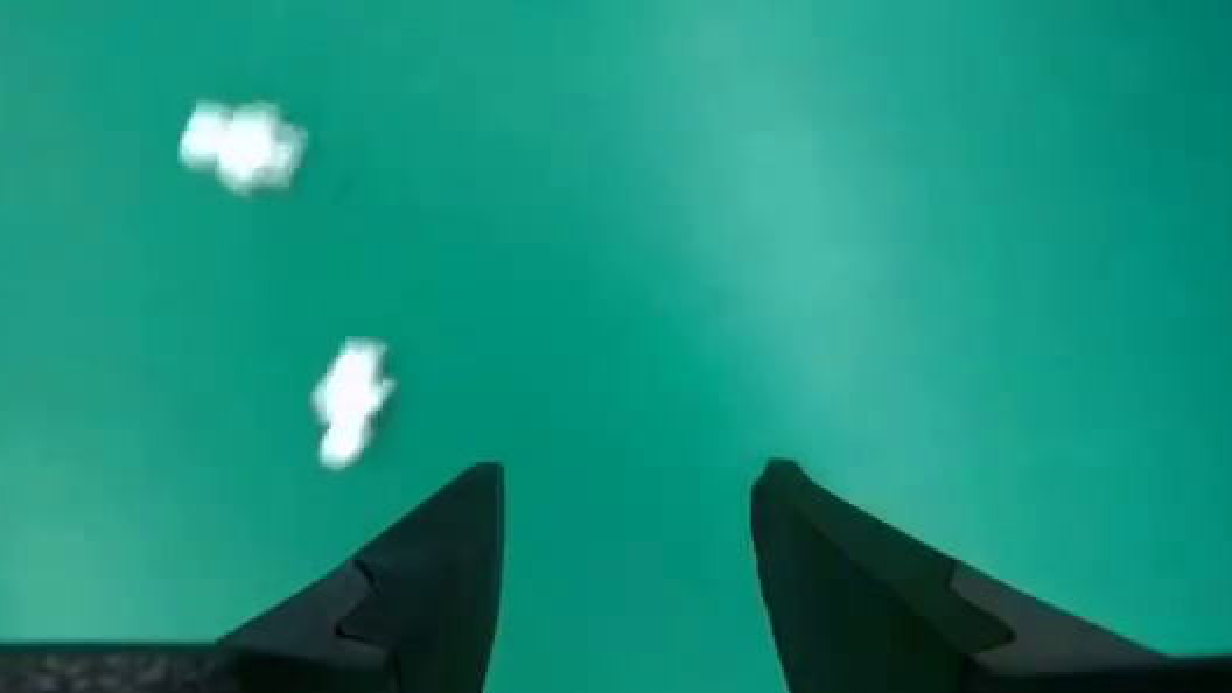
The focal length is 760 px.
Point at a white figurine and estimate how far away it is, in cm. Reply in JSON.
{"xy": [351, 395], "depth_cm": 24.6}
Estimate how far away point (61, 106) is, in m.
0.255
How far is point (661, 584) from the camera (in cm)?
23.4
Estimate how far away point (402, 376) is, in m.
0.243
